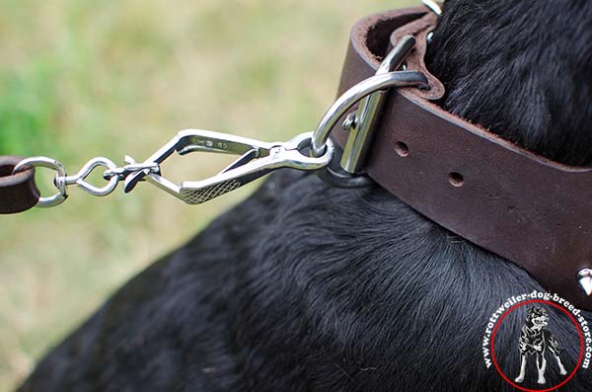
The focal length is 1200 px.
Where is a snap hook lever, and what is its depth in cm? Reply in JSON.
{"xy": [236, 171], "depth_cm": 39.6}
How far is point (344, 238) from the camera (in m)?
0.42
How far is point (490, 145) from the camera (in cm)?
37.5
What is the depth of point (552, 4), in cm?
36.8
